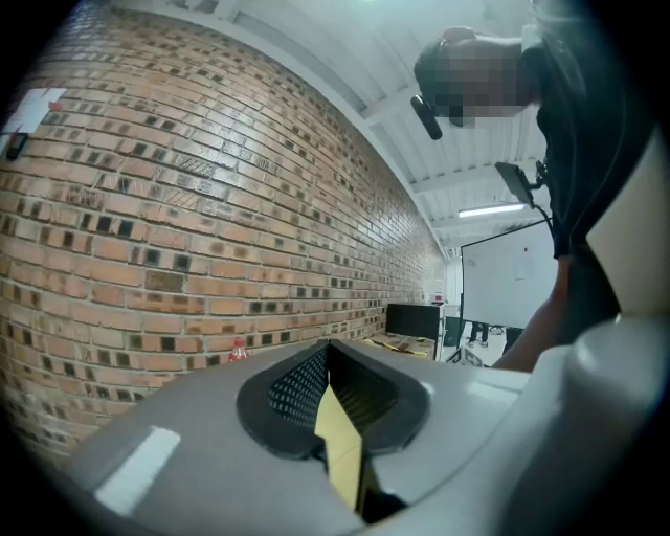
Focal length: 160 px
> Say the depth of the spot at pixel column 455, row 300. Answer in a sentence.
The spot at pixel column 455, row 300 lies at roughly 180.4 inches from the camera.
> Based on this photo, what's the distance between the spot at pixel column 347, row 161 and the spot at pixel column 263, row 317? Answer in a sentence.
The estimated distance from the spot at pixel column 263, row 317 to the spot at pixel column 347, row 161 is 39.9 inches.
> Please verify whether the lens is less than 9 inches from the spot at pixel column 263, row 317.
No
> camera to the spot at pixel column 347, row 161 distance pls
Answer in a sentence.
The spot at pixel column 347, row 161 sits 36.4 inches from the camera.
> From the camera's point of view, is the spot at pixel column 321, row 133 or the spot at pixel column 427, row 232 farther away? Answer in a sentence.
In this photo, of the spot at pixel column 427, row 232 and the spot at pixel column 321, row 133, the more distant one is the spot at pixel column 427, row 232.
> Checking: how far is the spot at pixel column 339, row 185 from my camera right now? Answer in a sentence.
The z-distance from the camera to the spot at pixel column 339, row 185 is 33.6 inches.
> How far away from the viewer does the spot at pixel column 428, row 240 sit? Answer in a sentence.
From where the picture was taken, the spot at pixel column 428, row 240 is about 111.0 inches away.
